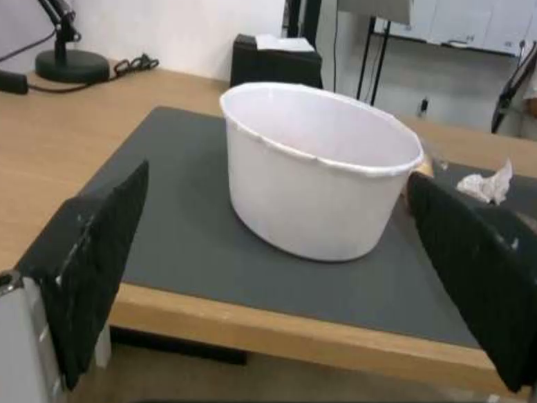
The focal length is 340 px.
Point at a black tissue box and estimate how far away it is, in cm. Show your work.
Location: (254, 65)
Edges: (232, 60), (321, 62)
Size in the image = √((321 − 232)² + (62 − 60)²) = 89 px
Physical size ≈ 19.2 cm
Depth = focal length × physical size / size in the image = 340 × 19.2 / 89 = 73.3 cm
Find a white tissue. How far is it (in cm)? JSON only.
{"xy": [489, 189], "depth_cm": 49.9}
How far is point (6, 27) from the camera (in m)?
0.838
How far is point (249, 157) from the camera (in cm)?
32.8
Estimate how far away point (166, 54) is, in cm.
87.6
